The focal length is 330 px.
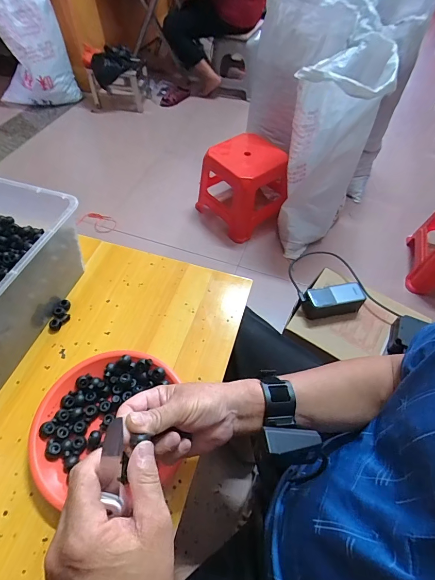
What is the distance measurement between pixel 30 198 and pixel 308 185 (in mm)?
900

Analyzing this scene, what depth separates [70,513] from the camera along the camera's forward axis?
0.234m

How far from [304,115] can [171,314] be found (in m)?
0.733

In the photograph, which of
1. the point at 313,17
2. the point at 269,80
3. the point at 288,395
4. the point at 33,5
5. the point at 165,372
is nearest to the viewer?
the point at 288,395

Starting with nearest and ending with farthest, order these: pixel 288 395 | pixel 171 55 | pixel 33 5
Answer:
pixel 288 395
pixel 33 5
pixel 171 55

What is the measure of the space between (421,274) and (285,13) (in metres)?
0.900

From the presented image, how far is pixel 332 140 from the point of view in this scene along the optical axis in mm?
1039

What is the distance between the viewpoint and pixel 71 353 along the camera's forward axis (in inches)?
19.68

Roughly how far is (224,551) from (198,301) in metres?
0.372

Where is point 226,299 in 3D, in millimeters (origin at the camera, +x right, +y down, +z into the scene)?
(15, 16, 561)

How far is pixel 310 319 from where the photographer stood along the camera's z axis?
750 mm

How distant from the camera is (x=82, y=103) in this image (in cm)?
169.7

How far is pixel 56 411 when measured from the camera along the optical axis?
1.417ft

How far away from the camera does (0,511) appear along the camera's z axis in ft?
1.262

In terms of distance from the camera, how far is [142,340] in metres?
0.516

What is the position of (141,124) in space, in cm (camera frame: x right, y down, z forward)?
(-36.6, -80.2, 158.9)

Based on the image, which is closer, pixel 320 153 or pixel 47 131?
pixel 320 153

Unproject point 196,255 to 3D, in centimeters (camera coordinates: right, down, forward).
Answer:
(-7.9, -12.9, 123.6)

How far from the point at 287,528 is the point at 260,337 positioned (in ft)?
0.856

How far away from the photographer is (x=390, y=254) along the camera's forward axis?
53.33 inches

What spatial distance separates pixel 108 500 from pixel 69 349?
0.291 metres

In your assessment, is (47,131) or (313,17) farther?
(47,131)
